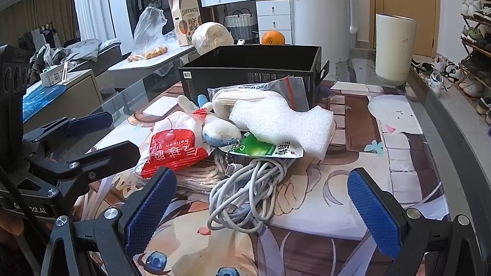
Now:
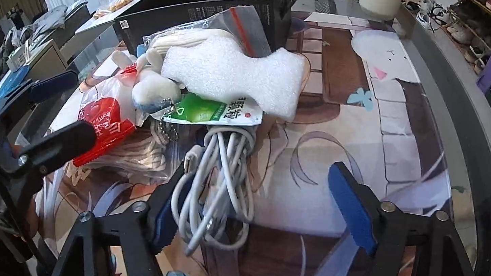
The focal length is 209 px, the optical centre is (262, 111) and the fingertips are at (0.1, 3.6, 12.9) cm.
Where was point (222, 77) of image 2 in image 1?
[275, 124]
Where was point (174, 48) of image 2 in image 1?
[241, 101]
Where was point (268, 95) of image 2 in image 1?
[307, 137]
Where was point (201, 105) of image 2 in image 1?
[257, 146]
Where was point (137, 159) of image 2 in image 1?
[201, 180]
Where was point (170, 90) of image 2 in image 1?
[236, 131]
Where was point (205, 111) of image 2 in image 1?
[260, 150]
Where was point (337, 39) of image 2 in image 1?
[357, 104]
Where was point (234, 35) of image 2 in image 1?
[285, 96]
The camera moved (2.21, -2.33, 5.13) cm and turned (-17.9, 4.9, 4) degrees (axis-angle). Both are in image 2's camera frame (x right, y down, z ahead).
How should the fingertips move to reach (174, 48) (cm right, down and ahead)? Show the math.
Match in image 1: (241, 101)
Lens distortion: too large to triangulate
Depth by eye ≈ 13.3 cm
Right of the camera ≈ -6.2 cm
Down from the camera ≈ -4.5 cm
Offset = (right, down, depth) - fingertips = (-6.2, -4.5, 13.3) - (0.1, 3.6, 12.9) = (-6.3, -8.1, 0.4) cm
Between the fingers? no
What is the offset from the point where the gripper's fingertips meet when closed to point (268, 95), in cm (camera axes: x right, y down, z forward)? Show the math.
Match in image 1: (307, 137)
Lens distortion: small
Without the rotation = (307, 137) rotated by (17.9, -4.9, -4) degrees = (288, 69)
Disparity in y = 69 - 95 = -26 px
Pixels from centre = 69 - 111 = -42 px
Depth = (focal length · move down - pixels from centre · move ahead) / disparity = (209 · (-2.33) - (-42) · 5.13) / (-26) = (-486.97 - (-215.46)) / (-26) = -271.51 / (-26) = 10.4 cm
Right of the camera = (x - centre x) · depth / focal length = (268 - 262) · 10.4 / 209 = 0.3 cm
Down from the camera = (y - centre y) · depth / focal length = (95 - 111) · 10.4 / 209 = -0.8 cm
Offset = (right, down, depth) - fingertips = (0.3, -0.8, 10.4) - (0.1, 3.6, 12.9) = (0.2, -4.4, -2.5) cm
Between the fingers? no
